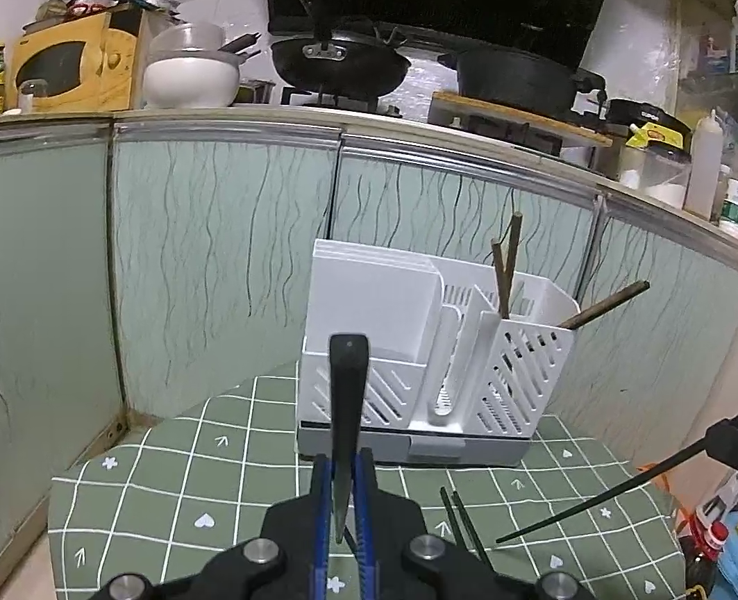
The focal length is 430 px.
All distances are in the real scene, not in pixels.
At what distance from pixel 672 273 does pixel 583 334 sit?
22.1 centimetres

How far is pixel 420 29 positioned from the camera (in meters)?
1.046

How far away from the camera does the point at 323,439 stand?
360mm

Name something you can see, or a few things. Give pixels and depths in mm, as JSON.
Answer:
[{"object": "yellow microwave", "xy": [79, 67], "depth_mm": 767}, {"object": "wok", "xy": [334, 60], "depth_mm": 783}]

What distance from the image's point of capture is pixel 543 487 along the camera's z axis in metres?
0.384

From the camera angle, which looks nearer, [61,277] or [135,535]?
[135,535]

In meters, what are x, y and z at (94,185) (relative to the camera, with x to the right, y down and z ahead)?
(-0.514, -0.241, 0.676)

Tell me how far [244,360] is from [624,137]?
3.406ft

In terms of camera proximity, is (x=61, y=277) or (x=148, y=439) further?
(x=61, y=277)

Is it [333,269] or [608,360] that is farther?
[608,360]

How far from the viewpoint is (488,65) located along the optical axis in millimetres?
820

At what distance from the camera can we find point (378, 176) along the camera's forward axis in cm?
68.1

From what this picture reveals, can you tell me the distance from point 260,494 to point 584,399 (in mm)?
678

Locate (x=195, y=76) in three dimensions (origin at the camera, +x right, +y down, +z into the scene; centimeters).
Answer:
(-29.4, -41.0, 64.4)

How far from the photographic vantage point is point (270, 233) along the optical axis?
0.727 meters

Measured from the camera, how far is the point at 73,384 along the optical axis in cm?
68.9

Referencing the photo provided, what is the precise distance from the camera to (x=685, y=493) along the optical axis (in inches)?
28.01

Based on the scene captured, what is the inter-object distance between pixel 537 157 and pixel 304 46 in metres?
0.512
